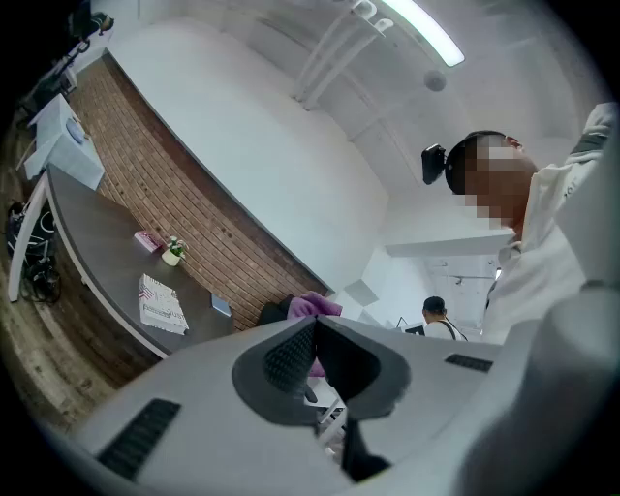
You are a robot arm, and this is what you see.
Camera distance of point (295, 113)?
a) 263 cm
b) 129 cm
b
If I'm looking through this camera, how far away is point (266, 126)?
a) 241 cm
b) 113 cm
b
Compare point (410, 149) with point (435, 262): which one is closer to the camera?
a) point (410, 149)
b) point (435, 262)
a
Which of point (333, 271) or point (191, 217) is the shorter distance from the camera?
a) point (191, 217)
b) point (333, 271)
a
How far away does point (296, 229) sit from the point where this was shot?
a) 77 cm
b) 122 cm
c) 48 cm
b
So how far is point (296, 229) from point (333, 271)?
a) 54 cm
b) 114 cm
a
